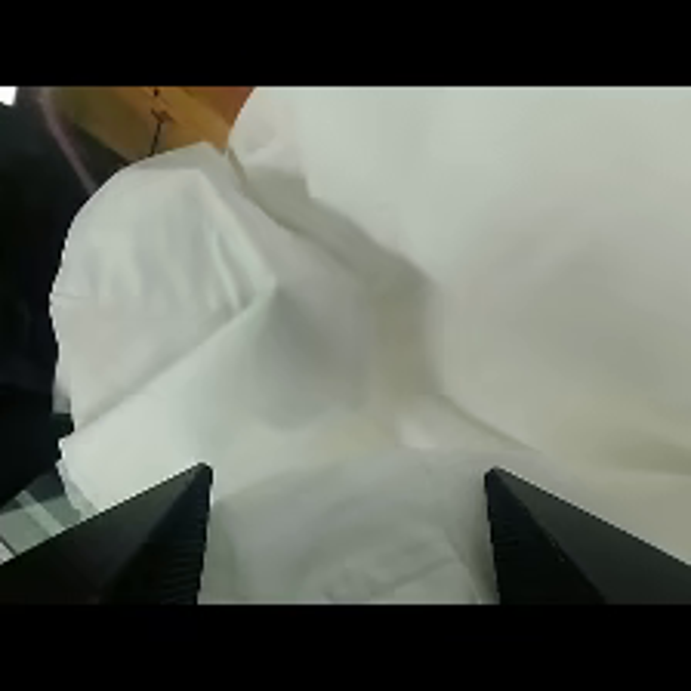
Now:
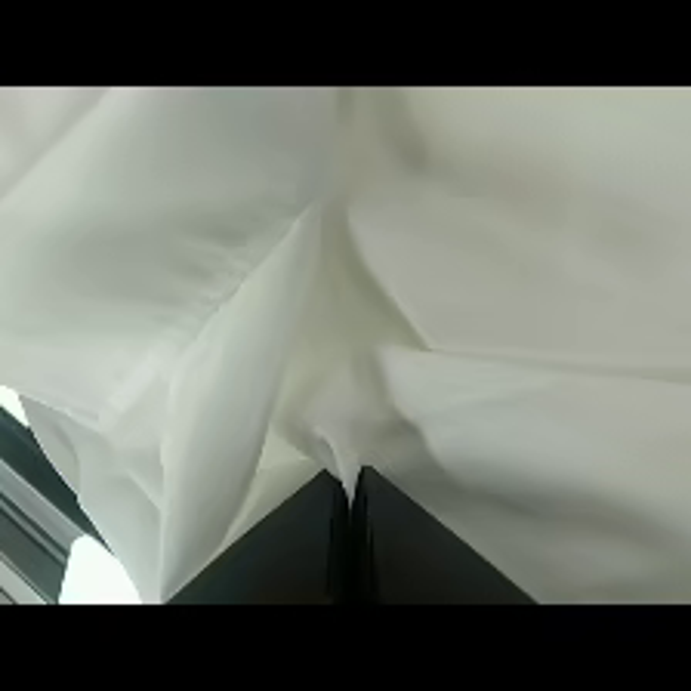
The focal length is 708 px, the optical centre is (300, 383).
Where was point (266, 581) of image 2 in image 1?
on the gripper
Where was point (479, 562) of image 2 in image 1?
on the gripper
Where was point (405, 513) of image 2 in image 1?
on the gripper
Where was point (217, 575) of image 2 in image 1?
on the gripper
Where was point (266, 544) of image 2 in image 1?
on the gripper
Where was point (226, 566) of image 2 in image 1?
on the gripper
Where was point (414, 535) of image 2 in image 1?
on the gripper
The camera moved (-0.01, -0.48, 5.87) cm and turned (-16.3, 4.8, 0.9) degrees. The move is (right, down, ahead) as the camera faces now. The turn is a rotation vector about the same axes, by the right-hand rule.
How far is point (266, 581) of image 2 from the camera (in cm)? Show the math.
Match in image 1: it moves with the camera, so can't triangulate
Estimated depth ~ 11.0 cm
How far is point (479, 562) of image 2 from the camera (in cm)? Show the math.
Match in image 1: it moves with the camera, so can't triangulate
Estimated depth ~ 11.8 cm
